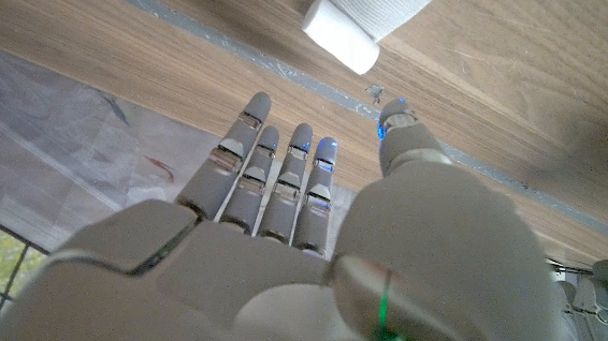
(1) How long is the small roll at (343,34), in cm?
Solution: 5.4cm
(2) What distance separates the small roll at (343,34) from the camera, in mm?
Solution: 158mm
